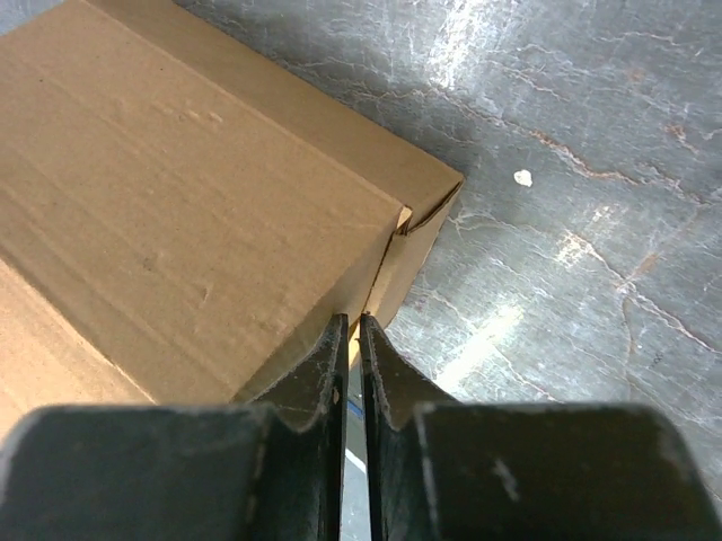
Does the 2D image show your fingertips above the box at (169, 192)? No.
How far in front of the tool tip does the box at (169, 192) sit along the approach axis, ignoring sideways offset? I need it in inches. About 1.2 in.
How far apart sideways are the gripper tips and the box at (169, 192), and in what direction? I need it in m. 0.059 m to the left.
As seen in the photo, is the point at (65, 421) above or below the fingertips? Below.
